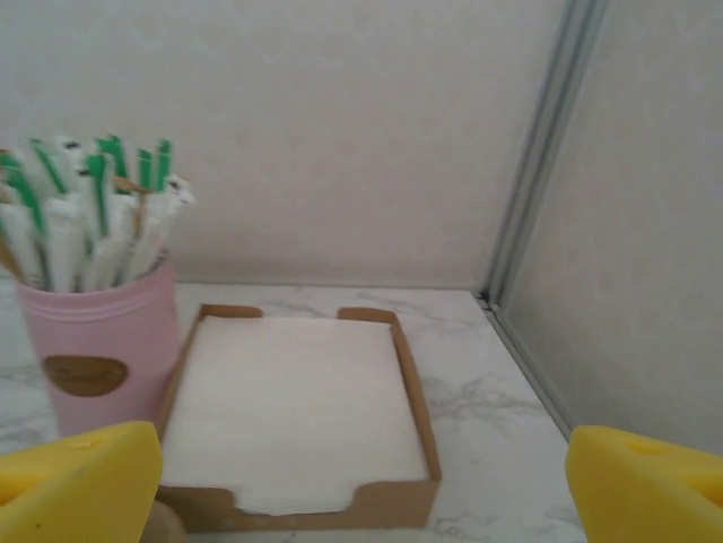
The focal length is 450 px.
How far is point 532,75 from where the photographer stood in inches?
21.50

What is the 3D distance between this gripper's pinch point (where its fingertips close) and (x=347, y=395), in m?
0.309

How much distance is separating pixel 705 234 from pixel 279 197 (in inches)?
17.76

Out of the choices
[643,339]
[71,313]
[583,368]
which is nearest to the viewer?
[71,313]

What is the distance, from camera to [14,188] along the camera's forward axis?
0.280 meters

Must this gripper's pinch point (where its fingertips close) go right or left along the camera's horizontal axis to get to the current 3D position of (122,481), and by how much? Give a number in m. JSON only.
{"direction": "left", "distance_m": 0.044}

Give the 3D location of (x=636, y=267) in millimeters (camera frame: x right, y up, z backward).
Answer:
(274, 7, -440)

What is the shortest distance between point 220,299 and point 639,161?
494 millimetres

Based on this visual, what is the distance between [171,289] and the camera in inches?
13.74

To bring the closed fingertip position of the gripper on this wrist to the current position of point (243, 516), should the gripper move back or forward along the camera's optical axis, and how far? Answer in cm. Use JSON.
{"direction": "forward", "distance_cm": 21.4}

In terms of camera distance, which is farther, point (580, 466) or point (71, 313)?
point (71, 313)

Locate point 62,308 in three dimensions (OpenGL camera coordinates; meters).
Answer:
(-0.194, -0.022, -0.287)

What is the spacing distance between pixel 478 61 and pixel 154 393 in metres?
0.495

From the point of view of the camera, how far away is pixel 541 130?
1.854 ft

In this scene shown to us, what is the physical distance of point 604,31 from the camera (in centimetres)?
48.4

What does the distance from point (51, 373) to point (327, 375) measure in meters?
0.215

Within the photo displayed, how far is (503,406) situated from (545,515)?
118mm

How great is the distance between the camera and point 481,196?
2.045 ft

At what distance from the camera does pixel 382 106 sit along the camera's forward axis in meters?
0.538

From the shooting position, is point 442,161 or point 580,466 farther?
point 442,161

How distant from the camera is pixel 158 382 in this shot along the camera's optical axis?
35.8 centimetres

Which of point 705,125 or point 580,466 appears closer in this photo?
point 580,466

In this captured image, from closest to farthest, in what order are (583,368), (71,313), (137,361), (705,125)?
(71,313) → (137,361) → (705,125) → (583,368)

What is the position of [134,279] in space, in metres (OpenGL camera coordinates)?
(-0.156, -0.003, -0.305)

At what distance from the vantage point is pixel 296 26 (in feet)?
1.571

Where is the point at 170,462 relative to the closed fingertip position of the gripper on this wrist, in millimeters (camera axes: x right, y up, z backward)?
(-132, -93, -211)

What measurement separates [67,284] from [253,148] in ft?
1.016
